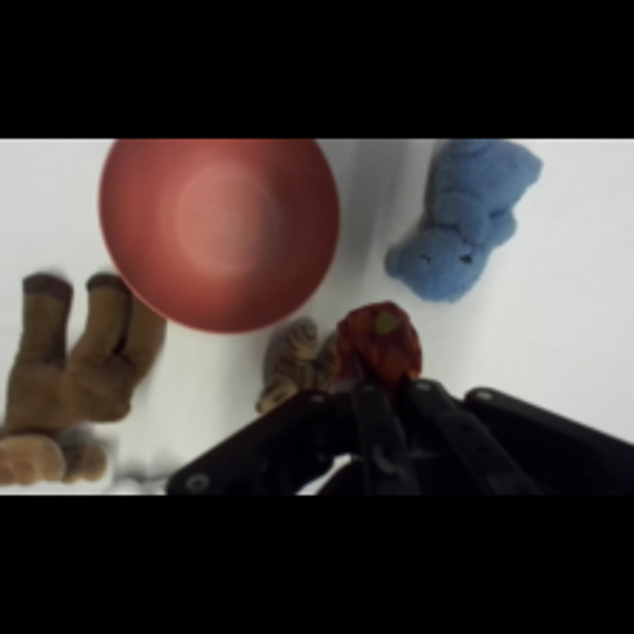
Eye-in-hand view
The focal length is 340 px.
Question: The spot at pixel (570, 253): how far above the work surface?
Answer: roughly 0.0 centimeters

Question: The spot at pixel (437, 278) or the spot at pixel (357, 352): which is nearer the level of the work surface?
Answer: the spot at pixel (437, 278)

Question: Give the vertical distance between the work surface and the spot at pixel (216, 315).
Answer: roughly 3.8 centimeters

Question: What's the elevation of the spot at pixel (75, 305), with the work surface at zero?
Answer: roughly 0.0 centimeters

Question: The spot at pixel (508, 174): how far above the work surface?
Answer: roughly 5.5 centimeters

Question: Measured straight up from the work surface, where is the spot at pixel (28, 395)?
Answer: roughly 4.5 centimeters

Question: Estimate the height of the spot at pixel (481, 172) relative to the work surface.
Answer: roughly 5.6 centimeters

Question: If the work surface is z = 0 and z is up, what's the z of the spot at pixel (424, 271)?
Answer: roughly 4.1 centimeters

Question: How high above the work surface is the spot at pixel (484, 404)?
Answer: roughly 23.7 centimeters

